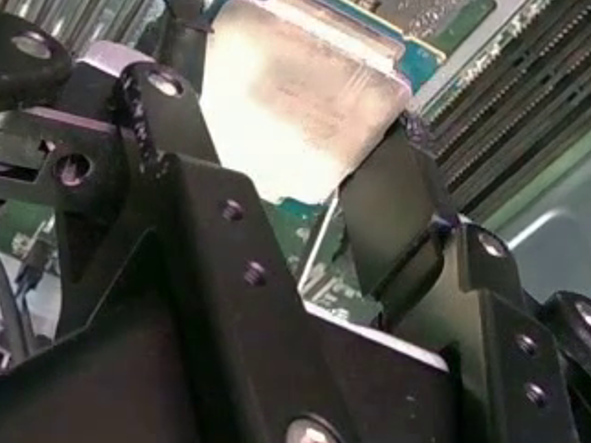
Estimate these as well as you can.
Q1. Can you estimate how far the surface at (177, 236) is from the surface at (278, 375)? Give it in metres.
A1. 0.02 m

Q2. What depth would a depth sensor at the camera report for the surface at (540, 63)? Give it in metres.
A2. 0.20 m

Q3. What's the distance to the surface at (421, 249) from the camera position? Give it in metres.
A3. 0.13 m

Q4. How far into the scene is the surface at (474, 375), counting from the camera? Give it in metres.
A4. 0.09 m

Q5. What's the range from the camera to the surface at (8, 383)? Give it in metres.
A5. 0.06 m

